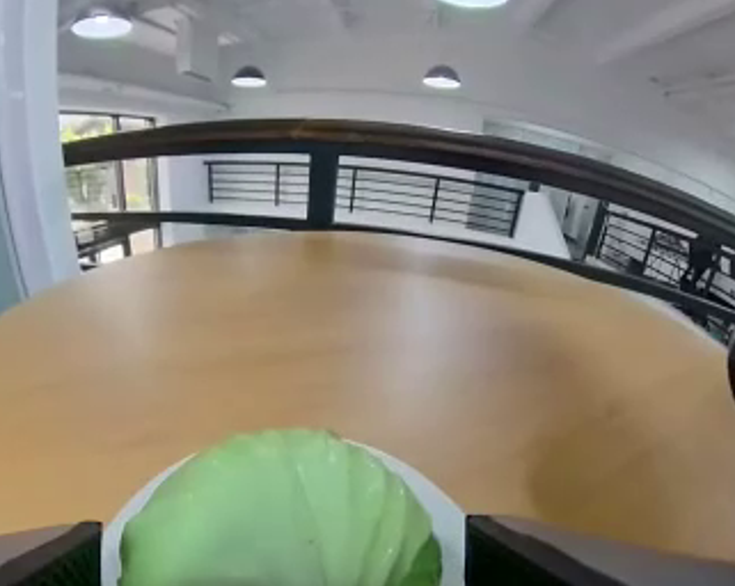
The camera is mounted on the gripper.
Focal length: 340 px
Give a pixel on a railing, and its distance along the optical axis in centimeters. (Use skip if it's out of view.)
Answer: (x=475, y=184), 599.1 centimetres
